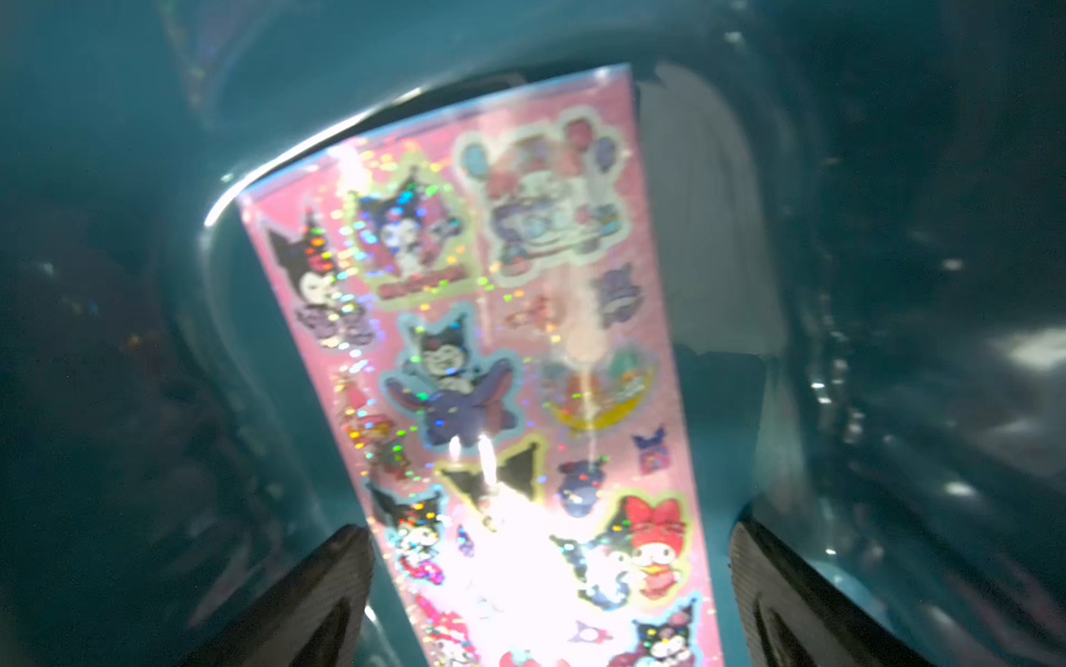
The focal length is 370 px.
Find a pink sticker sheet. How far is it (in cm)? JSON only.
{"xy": [453, 242], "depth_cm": 7.7}
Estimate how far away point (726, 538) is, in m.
0.09
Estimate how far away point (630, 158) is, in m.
0.07
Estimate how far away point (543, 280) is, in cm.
7.9
